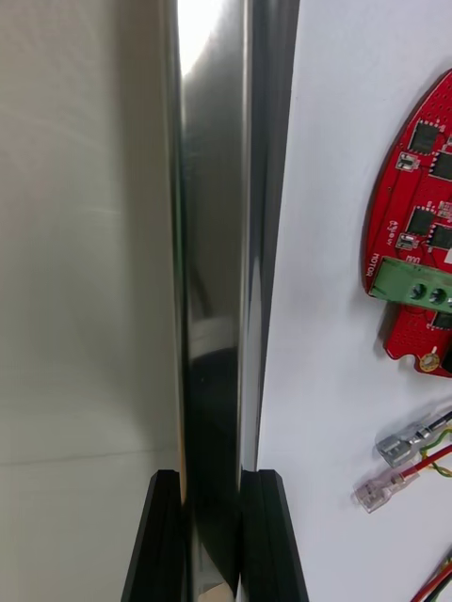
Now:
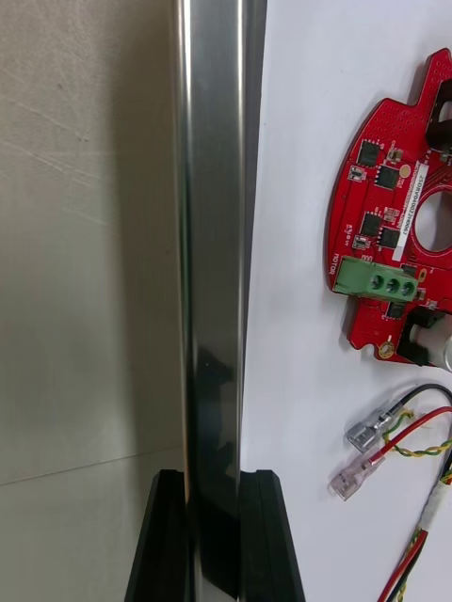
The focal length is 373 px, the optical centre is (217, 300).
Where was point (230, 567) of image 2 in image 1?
moved
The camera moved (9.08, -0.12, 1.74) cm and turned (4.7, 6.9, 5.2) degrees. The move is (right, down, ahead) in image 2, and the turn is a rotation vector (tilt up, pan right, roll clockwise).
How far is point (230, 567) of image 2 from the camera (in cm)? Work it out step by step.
In image 1: it moved, so can't triangulate
Estimated depth: about 8.2 cm
